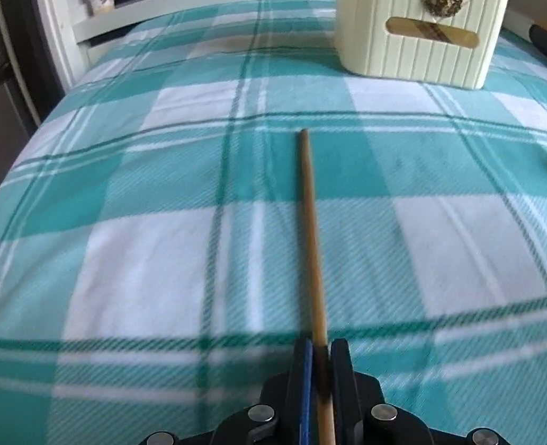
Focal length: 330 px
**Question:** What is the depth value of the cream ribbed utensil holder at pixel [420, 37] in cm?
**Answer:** about 25.2cm

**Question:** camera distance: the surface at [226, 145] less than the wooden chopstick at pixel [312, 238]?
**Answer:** no

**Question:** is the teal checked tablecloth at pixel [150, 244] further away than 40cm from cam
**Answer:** no

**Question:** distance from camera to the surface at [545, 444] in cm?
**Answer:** about 7.5cm

